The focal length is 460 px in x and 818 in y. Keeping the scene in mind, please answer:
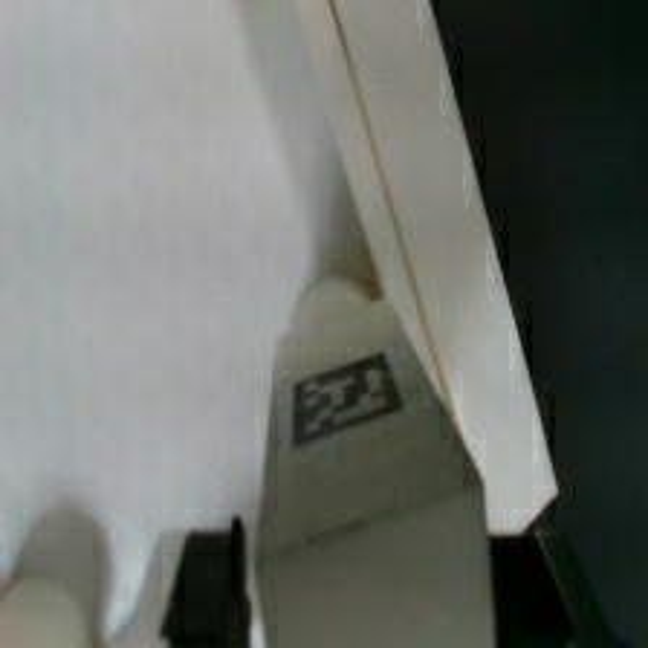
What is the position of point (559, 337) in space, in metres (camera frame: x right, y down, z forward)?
(0.077, 0.003, 0.154)

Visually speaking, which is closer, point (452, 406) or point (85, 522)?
point (452, 406)

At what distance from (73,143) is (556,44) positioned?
14.6 centimetres

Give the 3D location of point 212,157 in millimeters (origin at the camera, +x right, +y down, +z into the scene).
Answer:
(-35, -27, 137)

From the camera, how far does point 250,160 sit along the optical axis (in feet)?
0.45

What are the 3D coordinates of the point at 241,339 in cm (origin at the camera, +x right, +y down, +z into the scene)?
(-2.8, 0.4, 14.5)

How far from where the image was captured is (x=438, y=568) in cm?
6.3

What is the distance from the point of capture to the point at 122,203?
0.14 meters

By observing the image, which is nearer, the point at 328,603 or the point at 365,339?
the point at 328,603

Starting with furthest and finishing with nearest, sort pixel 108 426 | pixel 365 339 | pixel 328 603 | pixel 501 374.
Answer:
pixel 108 426 > pixel 501 374 > pixel 365 339 > pixel 328 603

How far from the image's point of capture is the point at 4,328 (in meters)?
0.14

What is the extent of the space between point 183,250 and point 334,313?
49 millimetres

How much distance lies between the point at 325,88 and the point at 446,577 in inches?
2.88

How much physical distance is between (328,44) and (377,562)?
74 mm

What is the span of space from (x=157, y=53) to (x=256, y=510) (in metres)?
0.09

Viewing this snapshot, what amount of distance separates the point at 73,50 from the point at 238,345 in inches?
2.62

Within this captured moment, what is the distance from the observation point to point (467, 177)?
0.12 meters

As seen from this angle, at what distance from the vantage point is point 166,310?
0.14 metres

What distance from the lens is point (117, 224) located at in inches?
5.41

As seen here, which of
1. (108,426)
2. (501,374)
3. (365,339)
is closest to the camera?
(365,339)

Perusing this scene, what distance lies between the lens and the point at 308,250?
142 mm

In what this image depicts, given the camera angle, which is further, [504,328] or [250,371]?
[250,371]

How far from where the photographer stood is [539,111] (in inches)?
5.65
